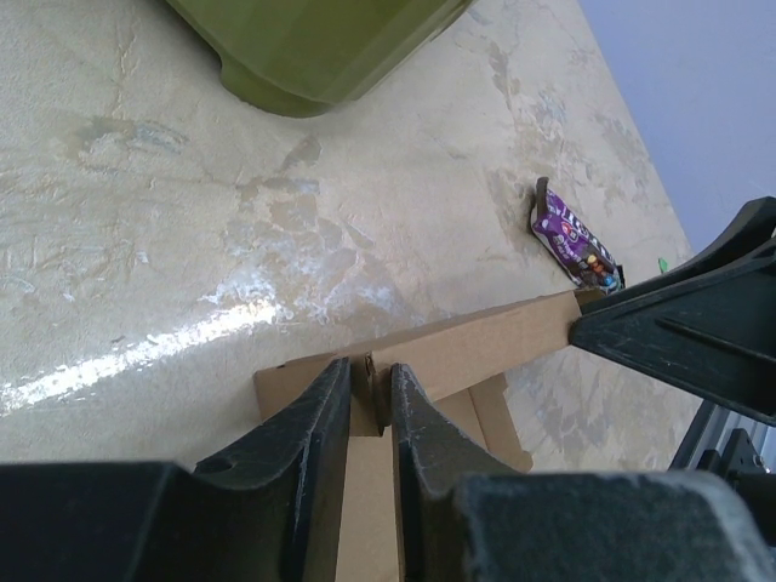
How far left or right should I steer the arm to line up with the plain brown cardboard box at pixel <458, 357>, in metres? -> 0.031 metres to the right.
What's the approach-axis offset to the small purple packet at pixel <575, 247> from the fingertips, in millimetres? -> 197 millimetres.
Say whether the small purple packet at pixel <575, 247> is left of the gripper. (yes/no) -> No.
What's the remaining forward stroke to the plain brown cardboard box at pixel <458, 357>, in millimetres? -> 15 millimetres.
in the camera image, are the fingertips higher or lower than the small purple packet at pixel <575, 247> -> Lower.
